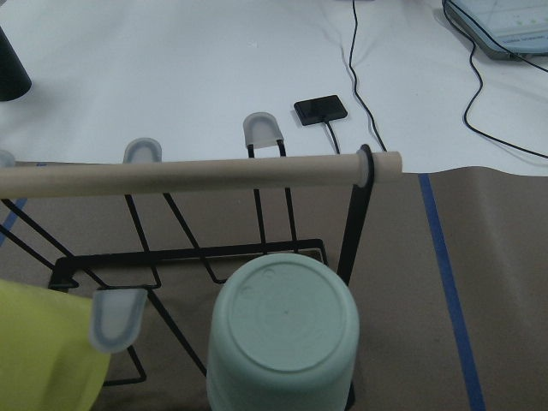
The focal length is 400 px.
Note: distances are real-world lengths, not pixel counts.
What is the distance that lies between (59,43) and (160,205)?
1.944 ft

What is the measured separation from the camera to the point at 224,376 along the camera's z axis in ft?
0.517

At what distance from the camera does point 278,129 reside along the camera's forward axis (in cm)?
21.8

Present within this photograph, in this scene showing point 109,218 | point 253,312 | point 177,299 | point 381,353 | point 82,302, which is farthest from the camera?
point 109,218

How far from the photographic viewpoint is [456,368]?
0.290m

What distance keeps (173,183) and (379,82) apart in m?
0.595

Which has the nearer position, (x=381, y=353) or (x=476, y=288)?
(x=381, y=353)

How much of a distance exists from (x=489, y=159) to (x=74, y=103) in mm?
654

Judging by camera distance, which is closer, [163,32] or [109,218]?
[109,218]

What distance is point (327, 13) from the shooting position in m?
0.834

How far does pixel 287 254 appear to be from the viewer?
0.562 feet

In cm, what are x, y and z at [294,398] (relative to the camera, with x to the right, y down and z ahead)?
(0.8, 7.1, 14.8)

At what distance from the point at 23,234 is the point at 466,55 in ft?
2.478

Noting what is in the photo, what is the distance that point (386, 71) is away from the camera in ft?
2.309

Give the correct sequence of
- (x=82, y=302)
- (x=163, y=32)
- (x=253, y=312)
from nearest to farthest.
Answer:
(x=253, y=312), (x=82, y=302), (x=163, y=32)

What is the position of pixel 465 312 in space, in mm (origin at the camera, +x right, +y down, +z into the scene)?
(152, 84, 315)

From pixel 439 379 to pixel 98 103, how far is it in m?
0.629

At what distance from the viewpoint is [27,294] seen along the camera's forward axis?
186 mm

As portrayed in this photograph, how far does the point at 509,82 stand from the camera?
2.222ft

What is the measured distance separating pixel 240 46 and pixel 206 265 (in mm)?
574

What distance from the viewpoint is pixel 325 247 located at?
35.6 cm

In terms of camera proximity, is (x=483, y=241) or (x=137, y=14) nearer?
(x=483, y=241)

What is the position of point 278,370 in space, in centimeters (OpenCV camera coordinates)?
(0.2, 6.0, 14.5)
